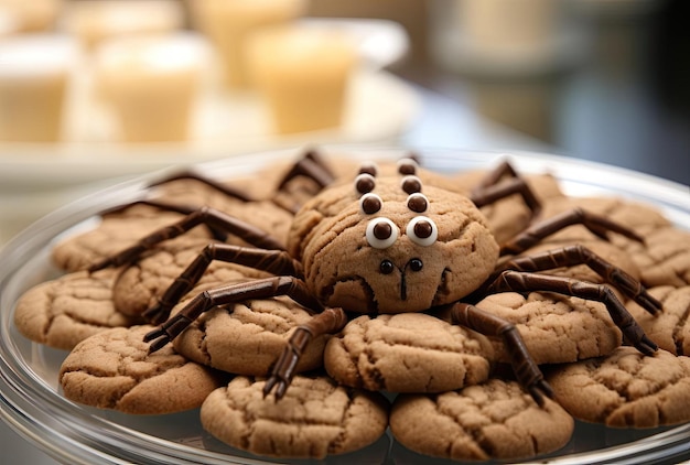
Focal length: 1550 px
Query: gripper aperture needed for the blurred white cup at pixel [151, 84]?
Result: 0.070 m
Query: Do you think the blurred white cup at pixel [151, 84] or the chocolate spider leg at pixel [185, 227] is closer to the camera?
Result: The chocolate spider leg
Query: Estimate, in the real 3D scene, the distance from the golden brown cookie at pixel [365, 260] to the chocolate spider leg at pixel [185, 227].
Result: 0.091 m
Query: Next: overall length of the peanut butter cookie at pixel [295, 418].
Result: 0.058 m
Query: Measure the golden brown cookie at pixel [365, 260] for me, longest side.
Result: 0.070 m
